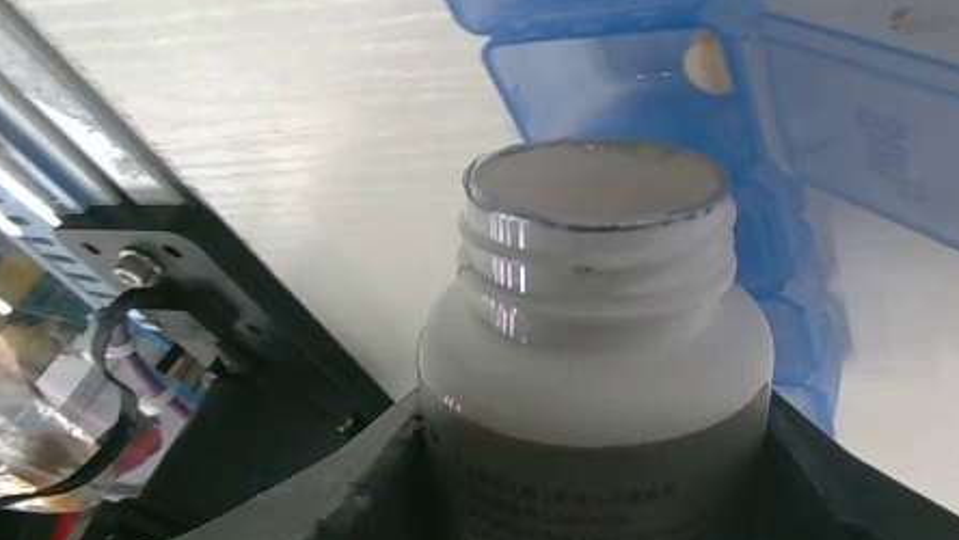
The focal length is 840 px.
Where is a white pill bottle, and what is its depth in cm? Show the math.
Position in the image: (595, 351)
Endpoints: (428, 450), (757, 450)
Span in the image = 757 − 428 = 329 px
Real span ≈ 4.4 cm
Distance = focal length × real span ÷ span in the image = 840 × 4.4 ÷ 329 = 11.2 cm
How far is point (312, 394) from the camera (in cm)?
29.9
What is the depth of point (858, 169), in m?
0.11
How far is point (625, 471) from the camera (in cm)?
10.2
